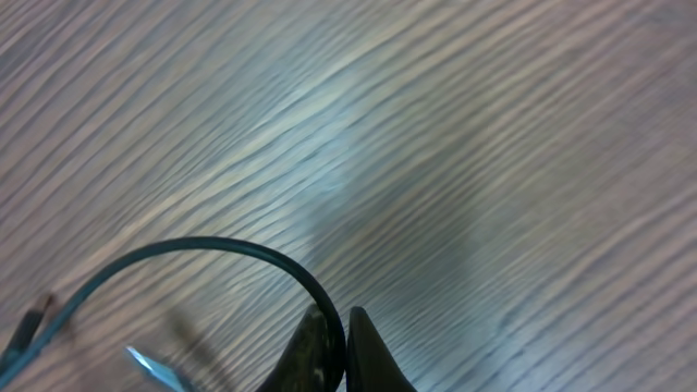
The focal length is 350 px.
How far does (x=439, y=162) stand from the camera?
0.192 metres

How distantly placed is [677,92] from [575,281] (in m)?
0.114

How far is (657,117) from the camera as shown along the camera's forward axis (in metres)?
0.187

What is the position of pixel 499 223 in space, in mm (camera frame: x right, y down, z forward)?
(84, 16, 192)

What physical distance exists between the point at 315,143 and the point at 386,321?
0.106 m

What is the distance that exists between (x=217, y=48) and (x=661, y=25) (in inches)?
9.35

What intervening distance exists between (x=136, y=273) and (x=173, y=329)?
3.8 cm

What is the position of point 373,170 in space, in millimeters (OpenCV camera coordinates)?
(15, -13, 193)

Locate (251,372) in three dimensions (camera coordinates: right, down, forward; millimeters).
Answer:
(-54, 101, 199)

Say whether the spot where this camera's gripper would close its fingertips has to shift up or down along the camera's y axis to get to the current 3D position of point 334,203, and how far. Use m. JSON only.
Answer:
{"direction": "up", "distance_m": 0.030}

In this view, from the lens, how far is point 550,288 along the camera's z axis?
0.192 metres

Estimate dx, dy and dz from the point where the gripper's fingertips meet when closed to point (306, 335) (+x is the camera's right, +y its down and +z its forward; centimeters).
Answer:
(-0.8, -0.5, -2.1)

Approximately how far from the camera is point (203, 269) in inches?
7.79

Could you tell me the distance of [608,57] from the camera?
0.613ft

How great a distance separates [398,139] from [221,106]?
99mm

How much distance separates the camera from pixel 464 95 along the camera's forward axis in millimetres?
190

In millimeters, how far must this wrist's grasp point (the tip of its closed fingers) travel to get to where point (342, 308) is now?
105

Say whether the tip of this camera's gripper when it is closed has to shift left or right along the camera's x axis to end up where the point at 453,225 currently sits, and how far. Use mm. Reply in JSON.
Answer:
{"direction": "right", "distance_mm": 59}

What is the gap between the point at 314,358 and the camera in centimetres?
6.8

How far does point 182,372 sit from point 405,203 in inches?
6.28

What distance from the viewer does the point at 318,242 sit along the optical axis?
19.5cm

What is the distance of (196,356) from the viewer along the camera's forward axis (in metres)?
0.200
